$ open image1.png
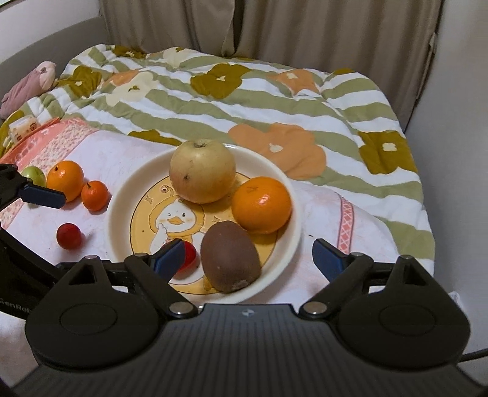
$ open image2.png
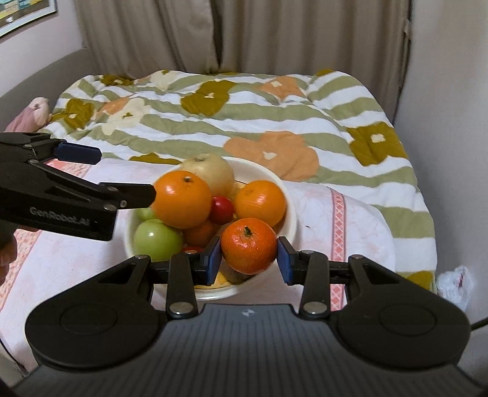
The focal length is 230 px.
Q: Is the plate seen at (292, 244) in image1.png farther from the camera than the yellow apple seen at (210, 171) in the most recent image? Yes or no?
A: No
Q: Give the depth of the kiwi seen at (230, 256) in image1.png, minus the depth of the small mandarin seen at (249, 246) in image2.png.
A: 4.9 centimetres
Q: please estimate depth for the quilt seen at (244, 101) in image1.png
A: 74.7 centimetres
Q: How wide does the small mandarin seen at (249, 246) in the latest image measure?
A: 3.4 centimetres
